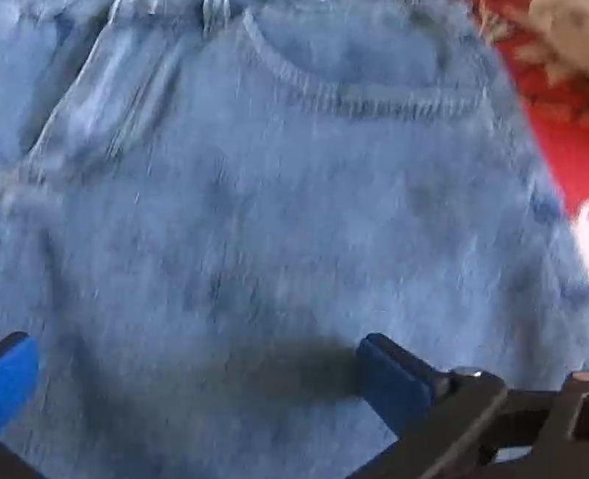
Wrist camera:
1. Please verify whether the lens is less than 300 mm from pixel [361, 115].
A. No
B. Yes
B
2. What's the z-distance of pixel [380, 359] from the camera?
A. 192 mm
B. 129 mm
B
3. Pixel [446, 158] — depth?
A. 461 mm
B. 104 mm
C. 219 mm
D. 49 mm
C
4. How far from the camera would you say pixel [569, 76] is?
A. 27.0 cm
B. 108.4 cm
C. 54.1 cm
A
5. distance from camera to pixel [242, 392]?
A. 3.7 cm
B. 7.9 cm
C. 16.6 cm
C
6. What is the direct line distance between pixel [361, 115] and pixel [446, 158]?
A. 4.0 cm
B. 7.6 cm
A
